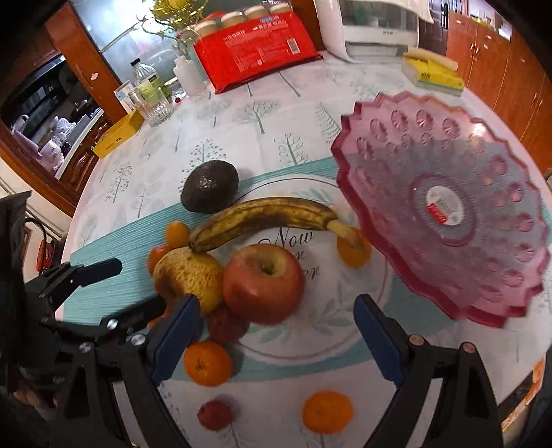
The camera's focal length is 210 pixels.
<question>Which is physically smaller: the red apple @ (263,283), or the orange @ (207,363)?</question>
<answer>the orange</answer>
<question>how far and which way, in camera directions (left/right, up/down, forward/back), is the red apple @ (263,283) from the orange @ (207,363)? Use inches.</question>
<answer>right: 1.8 in / up: 2.7 in / forward: 0.2 in</answer>
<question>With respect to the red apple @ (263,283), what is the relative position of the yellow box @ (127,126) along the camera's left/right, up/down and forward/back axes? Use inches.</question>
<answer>left: 16.5 in / up: 13.8 in / forward: 11.1 in</answer>
